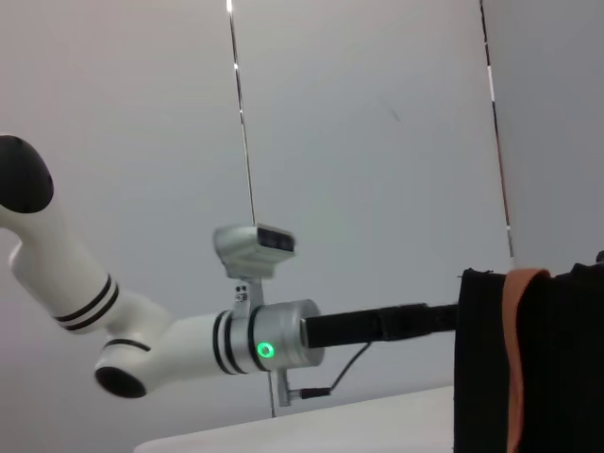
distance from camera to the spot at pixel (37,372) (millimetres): 778
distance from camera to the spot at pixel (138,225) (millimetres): 826
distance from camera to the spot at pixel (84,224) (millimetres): 810
